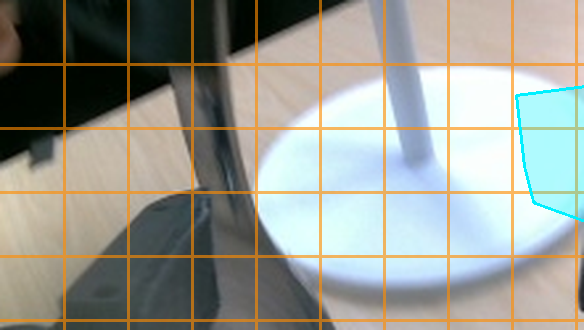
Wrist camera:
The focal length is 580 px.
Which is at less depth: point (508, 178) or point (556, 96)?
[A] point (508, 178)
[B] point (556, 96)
[A] point (508, 178)
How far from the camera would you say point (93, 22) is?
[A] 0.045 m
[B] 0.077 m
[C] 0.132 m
[C] 0.132 m
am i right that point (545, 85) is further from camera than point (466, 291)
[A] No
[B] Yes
[B] Yes
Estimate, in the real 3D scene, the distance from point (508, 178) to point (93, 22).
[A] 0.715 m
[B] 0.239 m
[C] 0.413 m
[B] 0.239 m
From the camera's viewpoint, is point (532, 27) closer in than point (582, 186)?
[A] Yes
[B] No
[B] No
